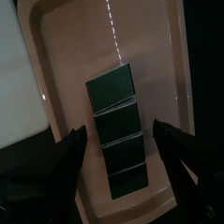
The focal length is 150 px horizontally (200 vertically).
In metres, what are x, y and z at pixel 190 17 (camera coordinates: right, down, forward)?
(0.091, -0.082, 0.168)

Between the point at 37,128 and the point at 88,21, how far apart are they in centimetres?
10.1

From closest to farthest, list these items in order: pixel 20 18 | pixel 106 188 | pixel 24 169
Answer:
1. pixel 24 169
2. pixel 20 18
3. pixel 106 188

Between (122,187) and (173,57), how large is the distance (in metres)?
0.12

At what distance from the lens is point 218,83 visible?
189mm

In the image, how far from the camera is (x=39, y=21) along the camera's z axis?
0.14 meters

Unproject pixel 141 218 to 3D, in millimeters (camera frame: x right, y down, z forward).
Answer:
(38, 103, 185)

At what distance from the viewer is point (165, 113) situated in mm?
181

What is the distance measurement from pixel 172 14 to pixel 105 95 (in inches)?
4.19

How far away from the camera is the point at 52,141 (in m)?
0.17

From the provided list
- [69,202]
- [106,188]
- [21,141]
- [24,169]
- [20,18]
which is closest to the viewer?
[24,169]

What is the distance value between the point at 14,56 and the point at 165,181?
8.23 inches

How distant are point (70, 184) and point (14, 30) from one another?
0.12 m

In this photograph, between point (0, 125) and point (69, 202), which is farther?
point (0, 125)

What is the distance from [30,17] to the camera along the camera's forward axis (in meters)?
0.14

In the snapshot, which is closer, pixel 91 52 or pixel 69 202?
pixel 69 202

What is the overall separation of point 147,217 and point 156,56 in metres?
0.15

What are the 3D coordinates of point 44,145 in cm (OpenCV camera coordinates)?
(-7.6, 2.8, 16.5)

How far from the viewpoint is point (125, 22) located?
0.16m

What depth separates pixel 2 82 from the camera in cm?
14.6

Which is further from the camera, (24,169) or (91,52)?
(91,52)

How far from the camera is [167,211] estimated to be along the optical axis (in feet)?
0.62

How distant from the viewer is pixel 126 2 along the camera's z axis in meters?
0.15
